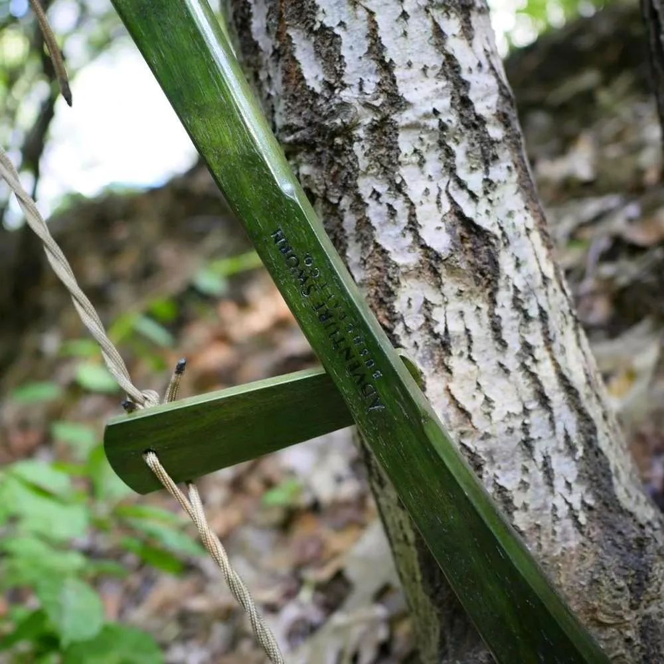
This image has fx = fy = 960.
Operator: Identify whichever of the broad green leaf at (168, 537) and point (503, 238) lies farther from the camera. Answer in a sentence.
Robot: Of the broad green leaf at (168, 537) and point (503, 238), the camera is farther from the broad green leaf at (168, 537).
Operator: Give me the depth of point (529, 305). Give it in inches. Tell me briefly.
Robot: The range from the camera to point (529, 305) is 14.9 inches.
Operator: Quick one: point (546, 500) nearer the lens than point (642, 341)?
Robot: Yes.
